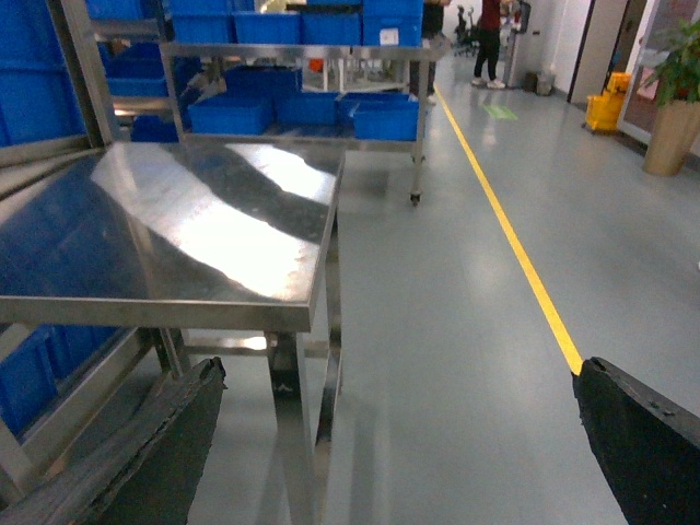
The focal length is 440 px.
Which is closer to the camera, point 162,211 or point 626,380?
point 626,380

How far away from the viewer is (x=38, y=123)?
0.91m

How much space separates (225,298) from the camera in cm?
48.6

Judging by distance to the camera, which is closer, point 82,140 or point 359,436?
point 82,140

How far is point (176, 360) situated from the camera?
4.437ft

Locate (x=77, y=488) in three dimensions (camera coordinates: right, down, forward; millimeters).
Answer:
(-40, 31, 63)

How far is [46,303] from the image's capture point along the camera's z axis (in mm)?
489

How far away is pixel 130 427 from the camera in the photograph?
0.08m

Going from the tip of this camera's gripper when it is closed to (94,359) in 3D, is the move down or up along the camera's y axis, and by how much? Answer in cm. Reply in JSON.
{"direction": "down", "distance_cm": 20.3}

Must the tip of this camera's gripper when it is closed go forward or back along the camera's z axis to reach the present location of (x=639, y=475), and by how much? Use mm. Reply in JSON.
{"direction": "back", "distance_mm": 20}

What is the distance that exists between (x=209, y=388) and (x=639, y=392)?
0.09m

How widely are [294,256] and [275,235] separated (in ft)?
0.23

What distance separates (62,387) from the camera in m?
1.03

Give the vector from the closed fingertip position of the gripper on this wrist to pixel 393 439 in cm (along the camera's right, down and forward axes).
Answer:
(9.4, 45.9, 116.3)

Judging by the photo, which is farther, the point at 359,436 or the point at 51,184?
the point at 359,436

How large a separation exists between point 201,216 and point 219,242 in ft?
0.33

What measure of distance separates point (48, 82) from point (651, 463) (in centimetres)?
118.7

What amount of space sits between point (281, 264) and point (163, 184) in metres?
0.39

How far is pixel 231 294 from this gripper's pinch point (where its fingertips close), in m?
0.42

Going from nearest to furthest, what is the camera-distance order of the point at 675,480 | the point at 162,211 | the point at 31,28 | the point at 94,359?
the point at 675,480, the point at 162,211, the point at 31,28, the point at 94,359

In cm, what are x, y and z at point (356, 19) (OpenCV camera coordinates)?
(-0.8, -137.3, 237.2)

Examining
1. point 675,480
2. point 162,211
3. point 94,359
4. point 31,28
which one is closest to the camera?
point 675,480

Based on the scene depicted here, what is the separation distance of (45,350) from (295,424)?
28.94 inches

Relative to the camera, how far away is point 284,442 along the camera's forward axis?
0.61 meters

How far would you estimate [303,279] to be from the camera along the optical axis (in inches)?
20.48

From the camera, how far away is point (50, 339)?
1.01 m

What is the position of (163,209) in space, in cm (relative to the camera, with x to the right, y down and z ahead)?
(-31.1, -10.0, 70.3)
